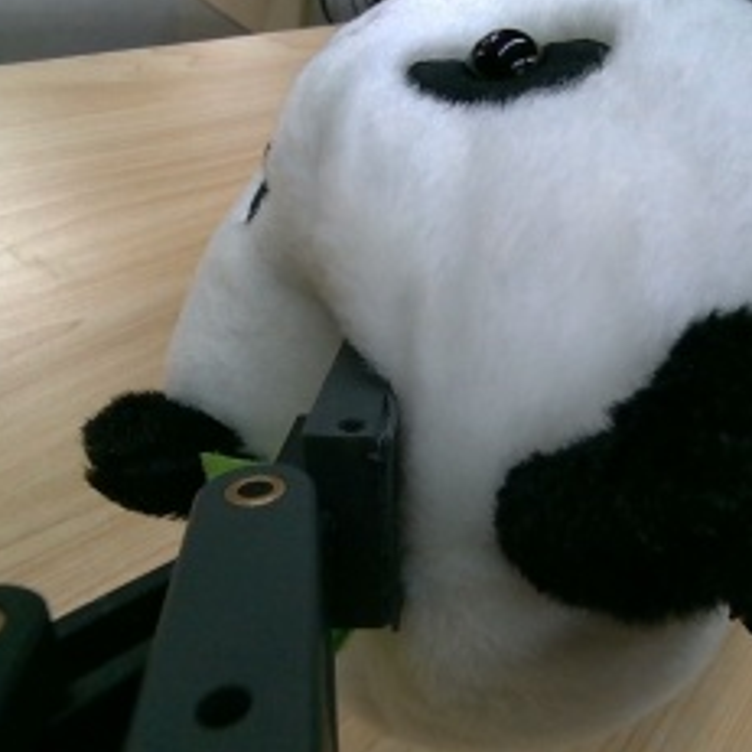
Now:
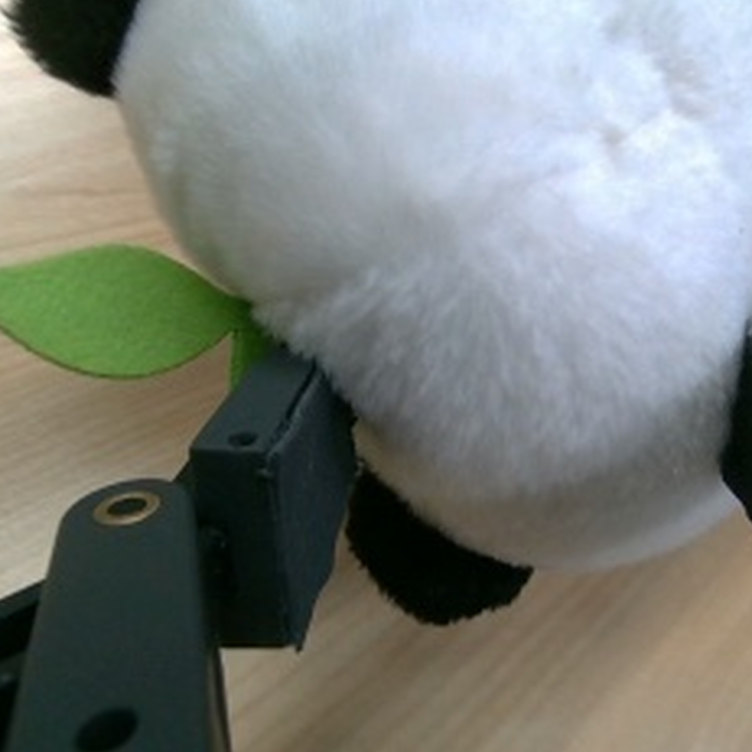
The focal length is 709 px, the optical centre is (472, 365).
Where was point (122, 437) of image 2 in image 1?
hidden
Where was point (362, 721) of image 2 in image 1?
out of view
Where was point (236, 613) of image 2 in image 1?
on the gripper
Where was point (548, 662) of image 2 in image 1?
out of view
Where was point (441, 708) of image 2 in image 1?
out of view
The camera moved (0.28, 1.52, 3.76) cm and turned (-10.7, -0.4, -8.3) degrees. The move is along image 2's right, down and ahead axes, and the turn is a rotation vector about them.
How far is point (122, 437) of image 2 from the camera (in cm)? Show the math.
In image 1: hidden, so can't triangulate
Estimated depth ≈ 15.6 cm
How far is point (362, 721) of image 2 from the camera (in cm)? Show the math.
In image 1: out of view, so can't triangulate
Estimated depth ≈ 14.3 cm
